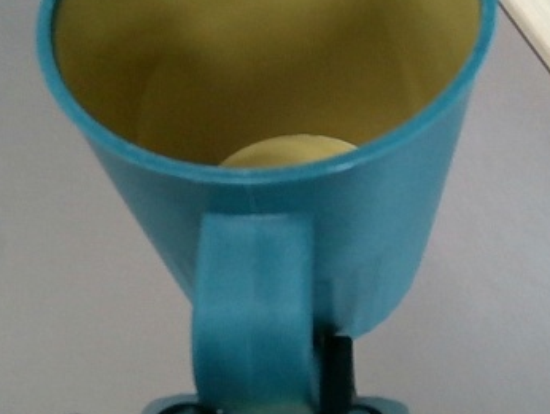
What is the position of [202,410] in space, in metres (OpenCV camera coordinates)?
(-0.014, 0.040, 0.127)

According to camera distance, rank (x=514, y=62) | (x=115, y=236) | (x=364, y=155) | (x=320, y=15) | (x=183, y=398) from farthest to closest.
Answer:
(x=115, y=236), (x=514, y=62), (x=320, y=15), (x=183, y=398), (x=364, y=155)

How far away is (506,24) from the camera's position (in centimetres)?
38.4

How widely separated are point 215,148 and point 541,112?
28.5 centimetres

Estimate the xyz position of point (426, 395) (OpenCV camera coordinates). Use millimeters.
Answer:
(103, 127, 418)

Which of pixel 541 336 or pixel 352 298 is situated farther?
pixel 541 336

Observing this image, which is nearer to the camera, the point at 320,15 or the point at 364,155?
the point at 364,155

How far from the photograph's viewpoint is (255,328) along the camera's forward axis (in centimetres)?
9.7

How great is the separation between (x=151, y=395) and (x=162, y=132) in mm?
312

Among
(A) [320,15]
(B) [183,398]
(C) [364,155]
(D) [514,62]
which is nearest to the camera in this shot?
(C) [364,155]

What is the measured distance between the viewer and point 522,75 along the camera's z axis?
38.7 cm

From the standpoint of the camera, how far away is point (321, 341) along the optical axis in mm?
151

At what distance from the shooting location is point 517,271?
403mm

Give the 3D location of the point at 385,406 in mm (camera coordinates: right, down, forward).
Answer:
(24, 43, 136)

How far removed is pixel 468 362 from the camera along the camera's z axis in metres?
0.414

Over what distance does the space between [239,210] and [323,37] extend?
0.249 feet

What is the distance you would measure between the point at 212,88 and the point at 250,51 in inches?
0.57

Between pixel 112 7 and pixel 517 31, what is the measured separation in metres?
0.328

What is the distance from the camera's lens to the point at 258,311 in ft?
0.315

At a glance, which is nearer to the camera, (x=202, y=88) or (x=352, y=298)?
(x=352, y=298)

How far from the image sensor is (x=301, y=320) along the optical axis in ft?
0.315

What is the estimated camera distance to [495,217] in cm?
40.0

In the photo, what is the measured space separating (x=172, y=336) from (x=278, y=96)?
0.927 ft
